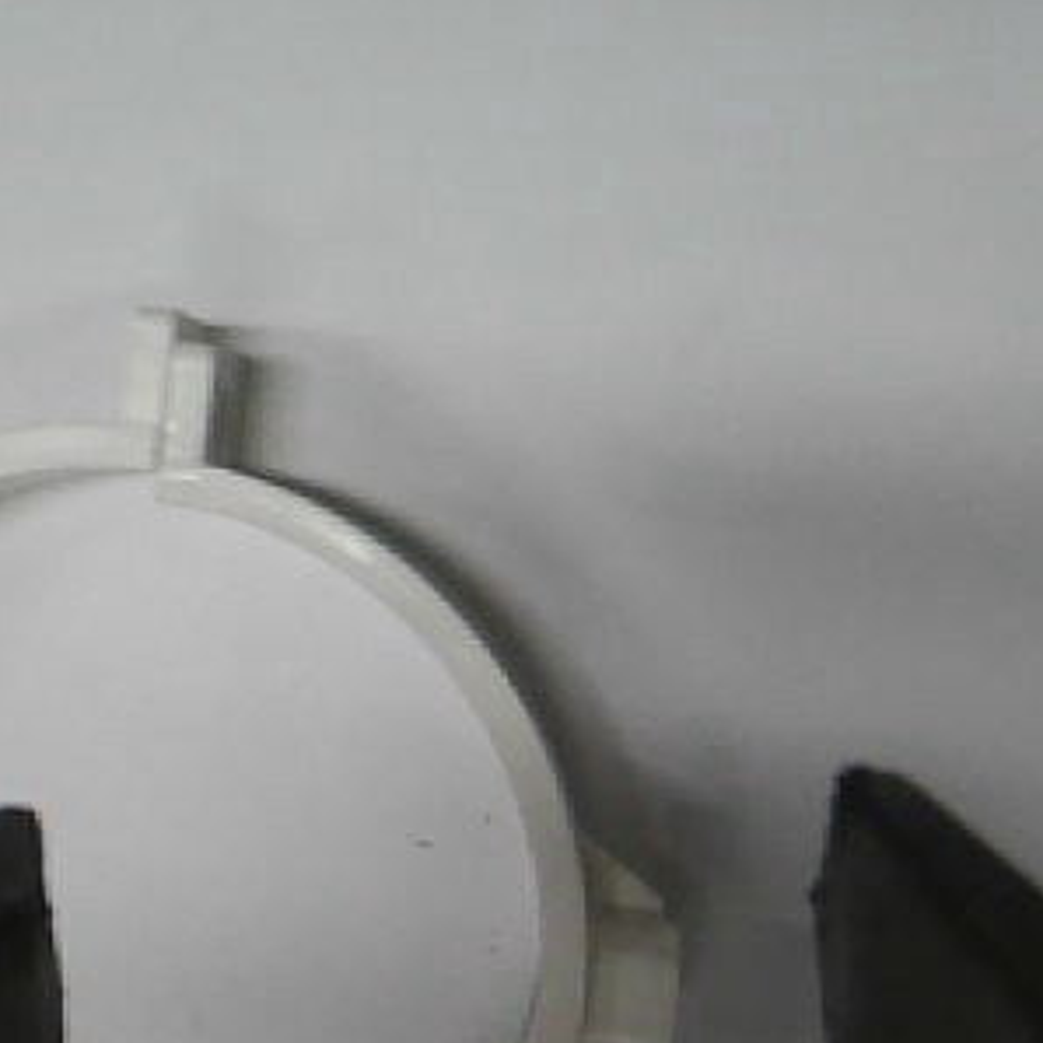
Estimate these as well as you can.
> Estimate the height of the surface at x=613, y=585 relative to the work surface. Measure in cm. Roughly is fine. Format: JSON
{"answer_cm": 0}
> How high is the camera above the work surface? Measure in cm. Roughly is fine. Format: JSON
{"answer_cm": 24}
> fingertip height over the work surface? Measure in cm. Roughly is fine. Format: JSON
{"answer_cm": 12}
